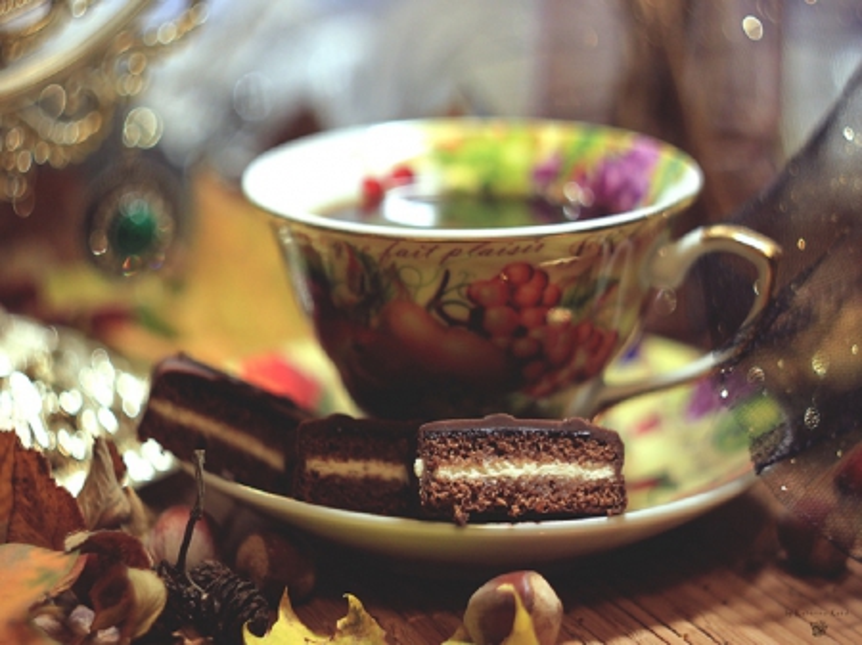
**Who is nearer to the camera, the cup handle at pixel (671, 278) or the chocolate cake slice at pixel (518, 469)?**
chocolate cake slice

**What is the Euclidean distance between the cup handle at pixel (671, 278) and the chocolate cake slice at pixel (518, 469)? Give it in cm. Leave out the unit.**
7.2

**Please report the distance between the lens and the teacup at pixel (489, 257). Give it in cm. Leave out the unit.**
31.4

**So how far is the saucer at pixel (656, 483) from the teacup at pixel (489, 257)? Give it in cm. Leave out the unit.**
6.4

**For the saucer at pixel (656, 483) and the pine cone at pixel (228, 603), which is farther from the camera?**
saucer

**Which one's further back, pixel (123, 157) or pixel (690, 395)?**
pixel (123, 157)

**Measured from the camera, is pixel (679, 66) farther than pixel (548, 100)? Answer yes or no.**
No.

